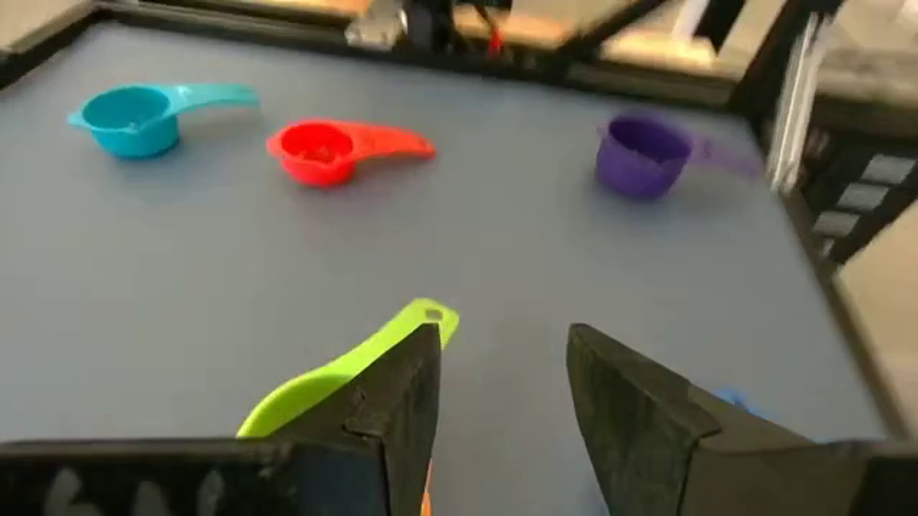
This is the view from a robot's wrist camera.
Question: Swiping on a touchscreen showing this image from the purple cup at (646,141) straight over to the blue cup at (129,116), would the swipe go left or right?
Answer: Left.

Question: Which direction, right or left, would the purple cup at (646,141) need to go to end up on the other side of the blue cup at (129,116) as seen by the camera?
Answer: Left.

